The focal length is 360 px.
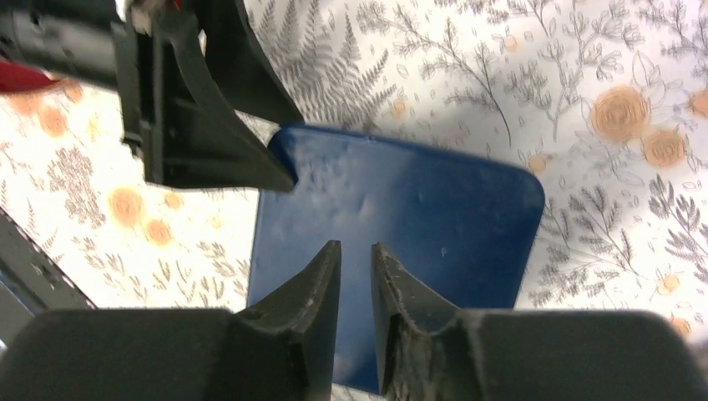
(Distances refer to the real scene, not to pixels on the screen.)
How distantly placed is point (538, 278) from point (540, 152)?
10.2 centimetres

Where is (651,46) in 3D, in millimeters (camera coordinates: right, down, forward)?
(209, -113, 254)

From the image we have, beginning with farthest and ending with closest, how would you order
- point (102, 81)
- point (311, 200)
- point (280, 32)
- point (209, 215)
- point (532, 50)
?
point (209, 215) → point (280, 32) → point (532, 50) → point (311, 200) → point (102, 81)

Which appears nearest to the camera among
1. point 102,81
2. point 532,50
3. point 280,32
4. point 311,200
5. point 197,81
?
point 197,81

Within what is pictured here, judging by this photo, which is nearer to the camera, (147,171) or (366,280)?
(147,171)

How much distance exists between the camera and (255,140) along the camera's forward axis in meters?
0.209

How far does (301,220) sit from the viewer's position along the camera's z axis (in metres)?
0.248

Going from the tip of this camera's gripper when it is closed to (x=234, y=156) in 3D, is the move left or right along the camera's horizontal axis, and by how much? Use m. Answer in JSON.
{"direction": "left", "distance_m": 0.072}

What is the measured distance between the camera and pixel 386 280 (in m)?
0.100

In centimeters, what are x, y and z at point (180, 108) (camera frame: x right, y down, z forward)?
(-9.0, -4.9, 18.2)

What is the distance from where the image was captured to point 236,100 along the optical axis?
263mm

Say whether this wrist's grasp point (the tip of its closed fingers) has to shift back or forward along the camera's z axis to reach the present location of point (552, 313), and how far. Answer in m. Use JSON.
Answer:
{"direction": "back", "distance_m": 0.115}

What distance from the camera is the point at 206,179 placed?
0.732 feet

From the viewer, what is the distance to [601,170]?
27.3cm

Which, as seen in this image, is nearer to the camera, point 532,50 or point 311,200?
point 311,200

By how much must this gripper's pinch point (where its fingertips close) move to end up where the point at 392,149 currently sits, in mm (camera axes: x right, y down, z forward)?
(23, -53, 79)

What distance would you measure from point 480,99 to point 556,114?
2.26 inches

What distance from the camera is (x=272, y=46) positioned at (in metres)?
0.299

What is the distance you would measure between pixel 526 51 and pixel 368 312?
0.225 metres

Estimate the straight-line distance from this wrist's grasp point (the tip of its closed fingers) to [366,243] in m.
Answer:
0.094

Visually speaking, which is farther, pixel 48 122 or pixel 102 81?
pixel 48 122

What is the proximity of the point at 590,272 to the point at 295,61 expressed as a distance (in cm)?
29.4

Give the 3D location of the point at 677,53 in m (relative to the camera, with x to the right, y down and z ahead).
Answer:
(0.226, -0.107, 0.252)

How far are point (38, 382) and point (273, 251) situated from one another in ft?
0.750

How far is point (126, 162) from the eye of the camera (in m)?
0.340

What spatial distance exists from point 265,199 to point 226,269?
0.415 ft

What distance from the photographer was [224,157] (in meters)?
0.213
